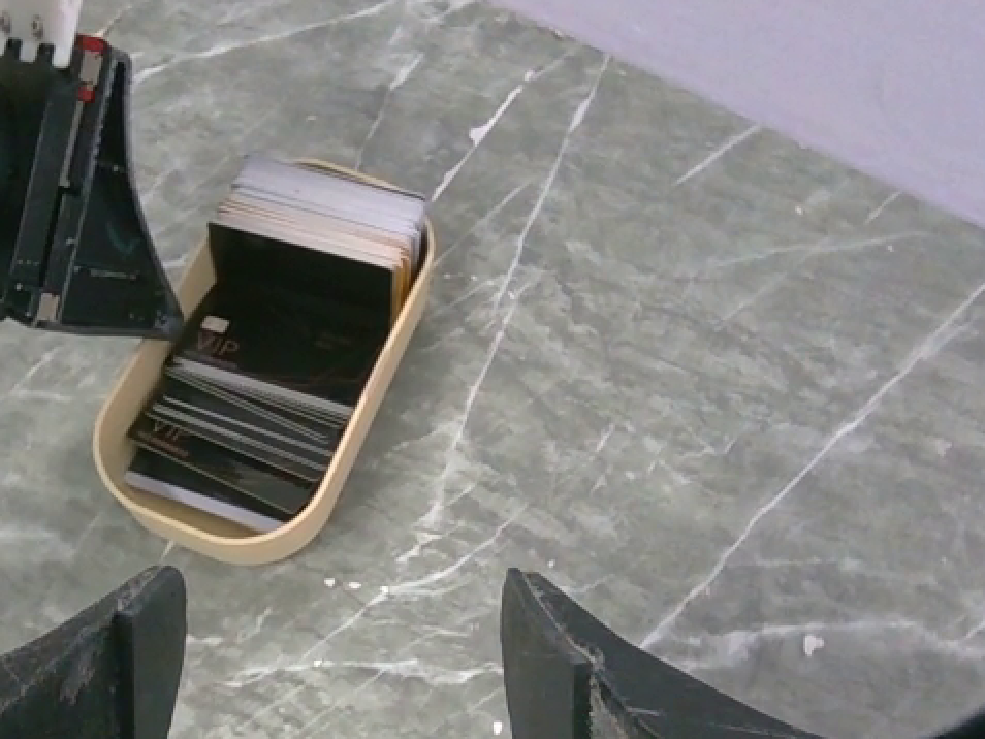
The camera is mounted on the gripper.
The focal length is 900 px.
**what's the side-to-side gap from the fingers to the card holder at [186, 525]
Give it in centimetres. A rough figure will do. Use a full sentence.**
The lateral shift required before the jaws line up with the card holder at [186, 525] is 7 centimetres left.

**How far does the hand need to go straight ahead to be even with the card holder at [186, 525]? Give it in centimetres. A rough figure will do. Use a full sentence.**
Measured along the approach axis, the fingertips are short of the card holder at [186, 525] by 14 centimetres.

